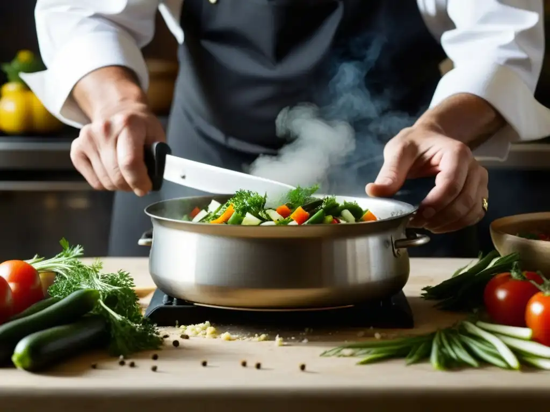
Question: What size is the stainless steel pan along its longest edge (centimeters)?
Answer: Roughly 27.6 cm.

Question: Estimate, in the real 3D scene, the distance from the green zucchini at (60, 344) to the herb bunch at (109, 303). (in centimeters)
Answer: Close to 10.5 cm.

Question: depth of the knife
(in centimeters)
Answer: 130.7 cm, roughly.

